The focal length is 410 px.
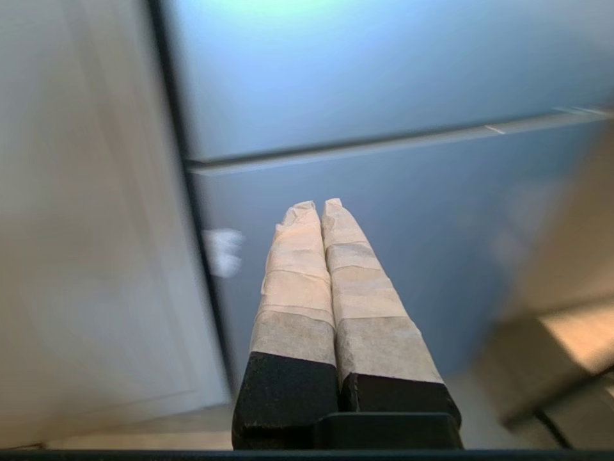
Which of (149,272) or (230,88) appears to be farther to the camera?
(149,272)

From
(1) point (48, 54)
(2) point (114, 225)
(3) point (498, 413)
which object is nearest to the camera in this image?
(1) point (48, 54)

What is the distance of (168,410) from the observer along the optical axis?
1.014 m

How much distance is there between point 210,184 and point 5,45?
265mm

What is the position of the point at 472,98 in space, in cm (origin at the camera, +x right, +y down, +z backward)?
(22.3, -17.9, -56.9)

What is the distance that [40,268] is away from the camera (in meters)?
0.618

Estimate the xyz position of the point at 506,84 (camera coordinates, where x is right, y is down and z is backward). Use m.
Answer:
(0.269, -0.197, -0.571)

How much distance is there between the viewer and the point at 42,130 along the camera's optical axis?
1.575ft

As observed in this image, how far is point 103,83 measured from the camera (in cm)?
46.1

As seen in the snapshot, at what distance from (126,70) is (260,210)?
0.244 meters

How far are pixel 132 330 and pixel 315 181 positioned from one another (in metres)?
0.471

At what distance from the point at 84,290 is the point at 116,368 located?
0.849 ft

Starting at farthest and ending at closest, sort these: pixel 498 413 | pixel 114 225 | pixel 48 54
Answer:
pixel 498 413 > pixel 114 225 > pixel 48 54

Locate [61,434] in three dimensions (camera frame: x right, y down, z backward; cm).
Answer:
(-61.3, 50.8, -98.5)

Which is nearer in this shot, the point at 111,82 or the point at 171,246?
the point at 111,82

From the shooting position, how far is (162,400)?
972 mm

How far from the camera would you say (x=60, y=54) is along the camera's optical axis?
0.431 m

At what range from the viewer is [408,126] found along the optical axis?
22.51 inches

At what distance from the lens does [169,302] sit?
28.95 inches

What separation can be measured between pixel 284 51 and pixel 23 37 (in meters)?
0.275

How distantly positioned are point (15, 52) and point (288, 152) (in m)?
0.327

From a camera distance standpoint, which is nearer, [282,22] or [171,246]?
[282,22]

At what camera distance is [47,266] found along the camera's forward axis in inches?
24.38
